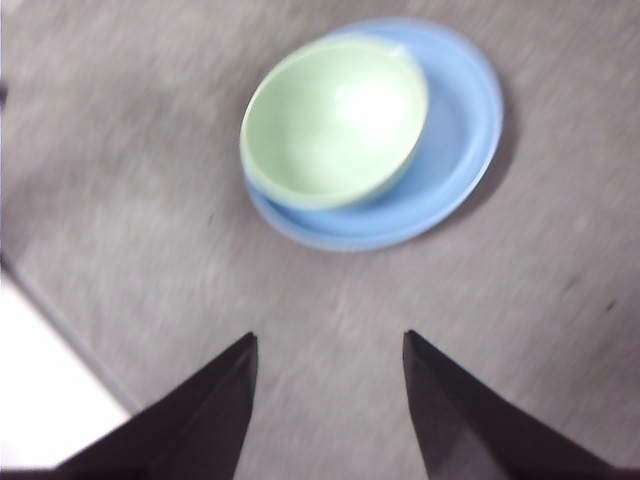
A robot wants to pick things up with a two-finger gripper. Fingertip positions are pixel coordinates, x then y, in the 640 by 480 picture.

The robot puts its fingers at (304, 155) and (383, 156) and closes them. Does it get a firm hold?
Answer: No

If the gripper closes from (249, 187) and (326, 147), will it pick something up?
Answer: Yes

